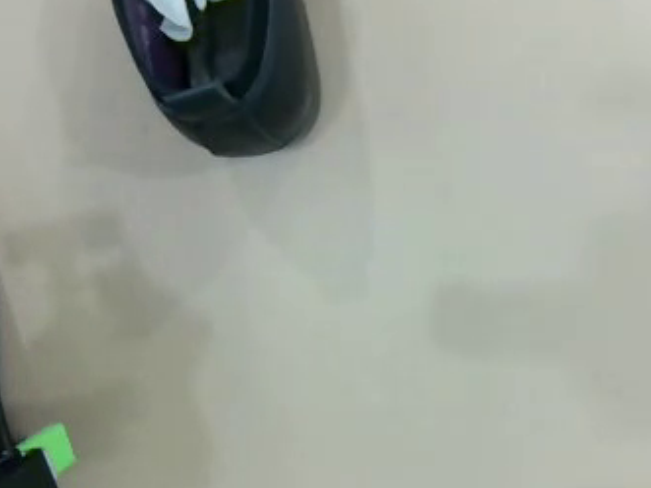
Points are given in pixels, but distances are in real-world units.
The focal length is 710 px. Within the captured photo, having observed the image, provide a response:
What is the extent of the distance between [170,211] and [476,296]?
17.1 centimetres

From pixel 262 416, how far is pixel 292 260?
0.289ft

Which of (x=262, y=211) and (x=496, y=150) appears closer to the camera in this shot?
(x=496, y=150)

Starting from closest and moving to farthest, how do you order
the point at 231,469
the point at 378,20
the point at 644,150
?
the point at 644,150 → the point at 378,20 → the point at 231,469

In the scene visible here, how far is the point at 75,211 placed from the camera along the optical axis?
1.317 ft

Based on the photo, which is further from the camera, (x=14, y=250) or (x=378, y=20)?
(x=14, y=250)

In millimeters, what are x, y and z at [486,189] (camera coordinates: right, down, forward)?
(80, -28, 353)

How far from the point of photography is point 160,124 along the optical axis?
0.387 m

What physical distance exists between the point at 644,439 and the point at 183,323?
0.259 m

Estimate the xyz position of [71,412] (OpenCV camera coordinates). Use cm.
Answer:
(-15.7, 10.0, 41.3)

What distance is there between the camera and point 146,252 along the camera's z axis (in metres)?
0.394

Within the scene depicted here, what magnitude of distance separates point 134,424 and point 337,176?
0.613 ft

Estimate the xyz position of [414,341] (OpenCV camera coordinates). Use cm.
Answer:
(4.6, 5.0, 36.6)

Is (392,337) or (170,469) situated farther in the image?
(170,469)

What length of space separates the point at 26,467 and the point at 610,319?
291 mm

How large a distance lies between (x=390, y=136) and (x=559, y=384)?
15.5cm

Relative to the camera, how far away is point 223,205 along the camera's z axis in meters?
0.382

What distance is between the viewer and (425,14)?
353mm

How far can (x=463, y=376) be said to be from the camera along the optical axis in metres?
0.362

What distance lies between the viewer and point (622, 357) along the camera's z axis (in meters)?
0.344

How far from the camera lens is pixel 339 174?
36.8cm

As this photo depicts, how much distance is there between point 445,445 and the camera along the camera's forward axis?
1.203 feet

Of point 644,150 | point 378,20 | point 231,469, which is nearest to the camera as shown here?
point 644,150
